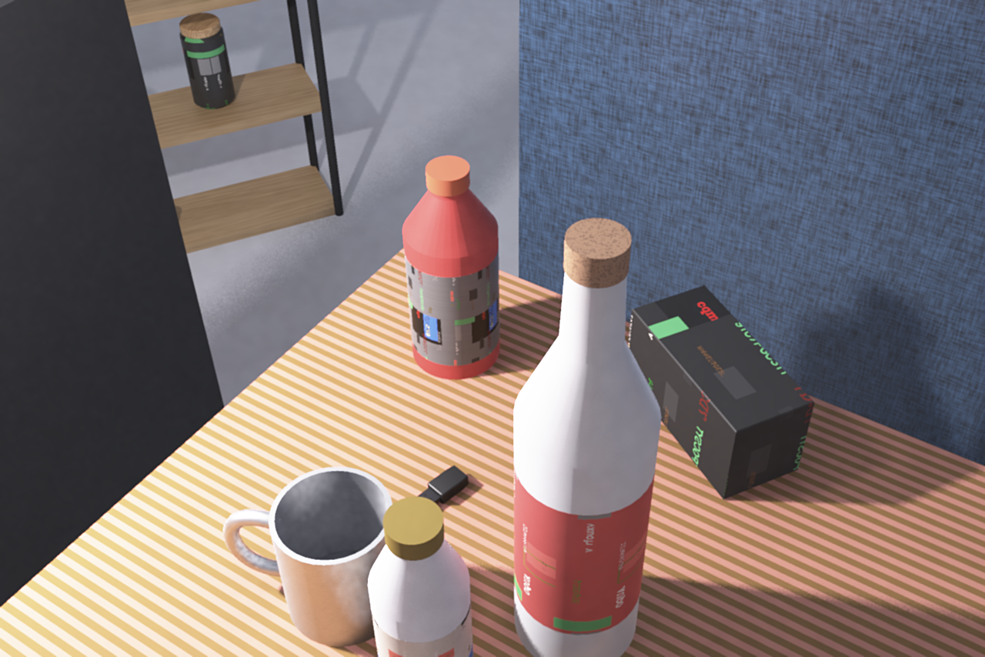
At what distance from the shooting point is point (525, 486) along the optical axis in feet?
1.999

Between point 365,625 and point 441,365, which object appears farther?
point 441,365

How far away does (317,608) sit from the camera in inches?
27.06

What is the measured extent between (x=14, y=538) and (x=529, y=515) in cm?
79.0

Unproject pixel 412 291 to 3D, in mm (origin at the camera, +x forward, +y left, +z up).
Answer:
(844, 59, 27)

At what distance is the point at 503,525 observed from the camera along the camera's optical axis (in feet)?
2.558

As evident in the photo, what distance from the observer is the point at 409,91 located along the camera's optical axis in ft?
8.302

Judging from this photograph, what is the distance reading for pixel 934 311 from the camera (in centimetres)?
98.6

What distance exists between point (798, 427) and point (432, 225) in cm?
28.3

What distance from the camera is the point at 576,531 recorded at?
0.606 meters

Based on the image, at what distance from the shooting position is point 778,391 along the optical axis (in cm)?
77.2

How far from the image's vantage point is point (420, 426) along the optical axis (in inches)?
33.35

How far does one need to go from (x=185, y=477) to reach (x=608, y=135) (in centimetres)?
50.1

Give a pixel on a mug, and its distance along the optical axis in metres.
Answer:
[323, 531], 0.743 metres

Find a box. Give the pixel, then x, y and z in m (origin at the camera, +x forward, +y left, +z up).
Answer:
(719,391), at (0.773, -0.152, -0.042)

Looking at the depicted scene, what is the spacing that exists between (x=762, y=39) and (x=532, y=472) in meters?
0.492

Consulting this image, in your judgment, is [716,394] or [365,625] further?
[716,394]

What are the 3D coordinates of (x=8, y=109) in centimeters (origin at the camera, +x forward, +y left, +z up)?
(100.5, 42.0, 19.0)

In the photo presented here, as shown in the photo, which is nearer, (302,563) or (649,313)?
(302,563)
